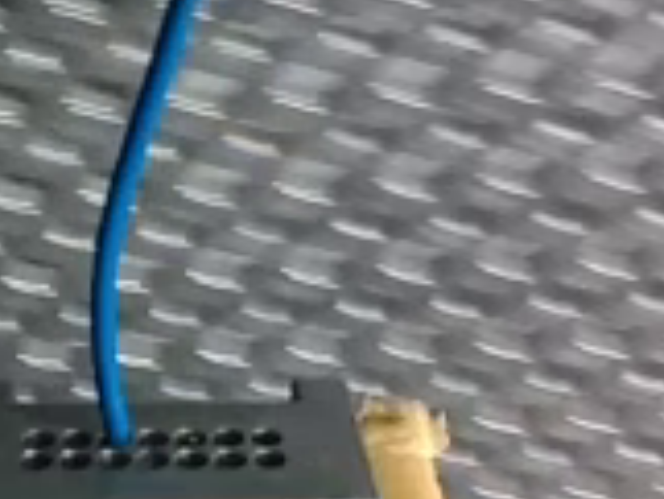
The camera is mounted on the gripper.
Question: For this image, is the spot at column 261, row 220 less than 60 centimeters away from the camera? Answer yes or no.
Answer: yes

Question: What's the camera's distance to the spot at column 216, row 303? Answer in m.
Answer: approx. 0.267 meters

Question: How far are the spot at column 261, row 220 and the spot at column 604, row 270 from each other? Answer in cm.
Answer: approx. 7.2 centimeters

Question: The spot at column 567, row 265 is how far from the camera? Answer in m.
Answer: approx. 0.268 meters

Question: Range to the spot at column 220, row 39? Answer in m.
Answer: approx. 0.237 meters

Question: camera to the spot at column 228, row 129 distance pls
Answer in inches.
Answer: approx. 9.7 inches

